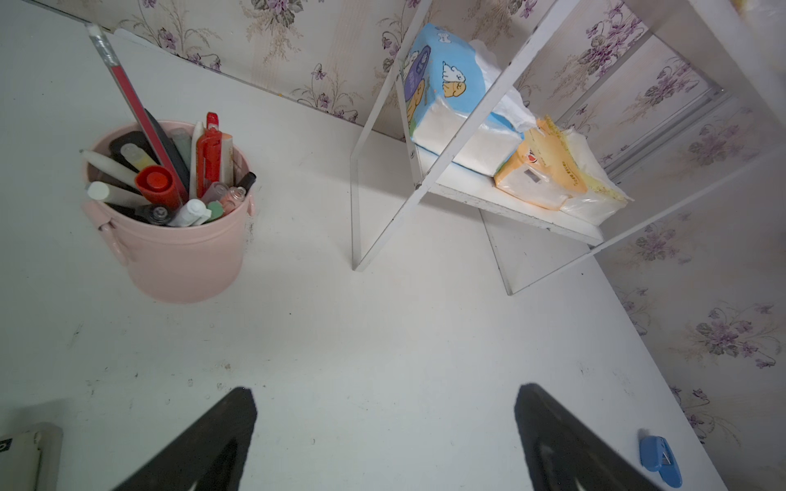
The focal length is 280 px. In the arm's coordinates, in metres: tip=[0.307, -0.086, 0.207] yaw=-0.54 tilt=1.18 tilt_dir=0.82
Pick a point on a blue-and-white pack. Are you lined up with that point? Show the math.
Blue-and-white pack: at (448, 72)
Where the gripper would land if it went straight down: (280, 439)
Gap right in the image ≈ 0.046 m
Gap up in the image ≈ 0.238 m
Image right, in the arm's axes = (cos(yaw), sin(yaw)) = (cos(-0.54), sin(-0.54)) = (0.858, -0.514)
Image up, in the arm's axes = (-sin(yaw), cos(yaw)) = (0.514, 0.858)
Move = gap right × image right + gap up × image up = 0.046 × (0.858, -0.514) + 0.238 × (0.514, 0.858) = (0.162, 0.181) m
Target = tip + move = (0.307, -0.086) + (0.162, 0.181) = (0.469, 0.095) m
Distance to move = √(0.162² + 0.181²) = 0.243 m
Lined up (within 0.02 m)? 0.243 ≥ 0.02, so no
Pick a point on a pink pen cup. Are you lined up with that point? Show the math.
Pink pen cup: at (181, 264)
Where the gripper would land if it went straight down: (280, 439)
Gap right in the image ≈ -0.104 m
Gap up in the image ≈ 0.092 m
Image right, in the arm's axes = (cos(yaw), sin(yaw)) = (cos(-0.54), sin(-0.54)) = (0.858, -0.514)
Image up, in the arm's axes = (-sin(yaw), cos(yaw)) = (0.514, 0.858)
Move = gap right × image right + gap up × image up = -0.104 × (0.858, -0.514) + 0.092 × (0.514, 0.858) = (-0.042, 0.132) m
Target = tip + move = (0.307, -0.086) + (-0.042, 0.132) = (0.265, 0.046) m
Distance to move = √((-0.042)² + 0.132²) = 0.139 m
Lined up (within 0.02 m)? 0.139 ≥ 0.02, so no
